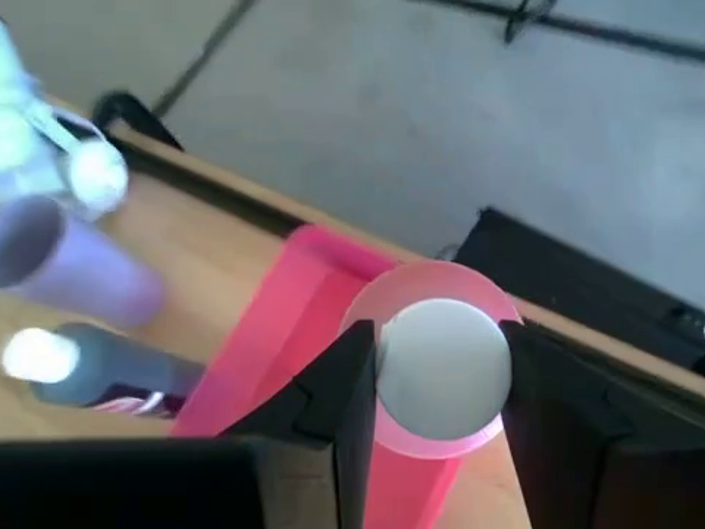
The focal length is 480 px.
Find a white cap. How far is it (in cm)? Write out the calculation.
Location: (40, 353)
Edge pixels: (35, 381), (45, 331)
Apparent span = sqrt((45 - 35)**2 + (381 - 331)**2) = 51 px
True span ~ 2.8 cm
Depth = focal length * true span / apparent span = 480 * 2.8 / 51 = 26.4 cm
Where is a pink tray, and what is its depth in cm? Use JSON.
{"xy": [325, 269], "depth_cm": 41.6}
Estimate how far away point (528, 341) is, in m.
0.093
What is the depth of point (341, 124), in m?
1.558
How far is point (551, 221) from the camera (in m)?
1.322
